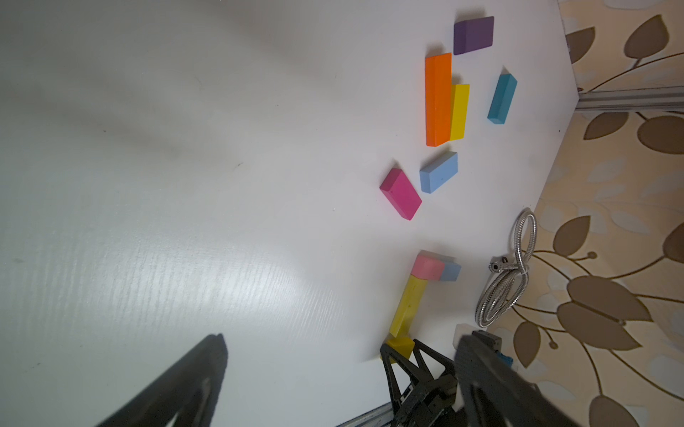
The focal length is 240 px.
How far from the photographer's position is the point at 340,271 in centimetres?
26.7

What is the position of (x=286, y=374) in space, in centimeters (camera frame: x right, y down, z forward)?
(-6.0, 16.6, 26.0)

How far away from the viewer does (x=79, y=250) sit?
13.9 cm

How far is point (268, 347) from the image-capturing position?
236 millimetres

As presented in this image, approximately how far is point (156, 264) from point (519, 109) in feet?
1.797

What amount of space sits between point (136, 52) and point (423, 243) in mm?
343

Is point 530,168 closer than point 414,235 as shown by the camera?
No

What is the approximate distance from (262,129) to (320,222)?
3.69 inches

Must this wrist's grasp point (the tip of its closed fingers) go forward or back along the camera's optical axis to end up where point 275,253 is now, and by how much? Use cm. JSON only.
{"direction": "forward", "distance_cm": 11.8}

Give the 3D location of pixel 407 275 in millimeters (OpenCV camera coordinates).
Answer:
(96, 87, 348)

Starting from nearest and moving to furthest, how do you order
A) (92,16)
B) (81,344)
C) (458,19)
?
(92,16), (81,344), (458,19)

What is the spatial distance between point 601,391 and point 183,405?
0.836 meters

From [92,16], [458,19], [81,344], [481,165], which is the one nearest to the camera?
[92,16]

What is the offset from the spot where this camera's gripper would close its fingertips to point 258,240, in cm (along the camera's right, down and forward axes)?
(-7.0, -2.9, 10.6)

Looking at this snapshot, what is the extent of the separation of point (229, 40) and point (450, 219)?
1.142ft

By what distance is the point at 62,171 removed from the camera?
12.7cm

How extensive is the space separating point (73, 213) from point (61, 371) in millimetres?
97

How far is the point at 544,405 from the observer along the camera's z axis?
2.43 inches

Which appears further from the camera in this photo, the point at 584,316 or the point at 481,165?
the point at 584,316

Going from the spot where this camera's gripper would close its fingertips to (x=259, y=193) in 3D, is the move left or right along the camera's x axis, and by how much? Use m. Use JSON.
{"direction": "left", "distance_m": 0.066}

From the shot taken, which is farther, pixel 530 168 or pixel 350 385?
pixel 530 168

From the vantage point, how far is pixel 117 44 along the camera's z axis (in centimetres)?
12.6

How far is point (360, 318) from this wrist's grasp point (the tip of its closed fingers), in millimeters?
229

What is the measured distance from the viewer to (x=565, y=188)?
0.636 m

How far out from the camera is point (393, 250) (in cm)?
31.3

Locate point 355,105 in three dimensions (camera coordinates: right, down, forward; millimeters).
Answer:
(12, -93, 221)

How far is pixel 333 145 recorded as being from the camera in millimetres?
218
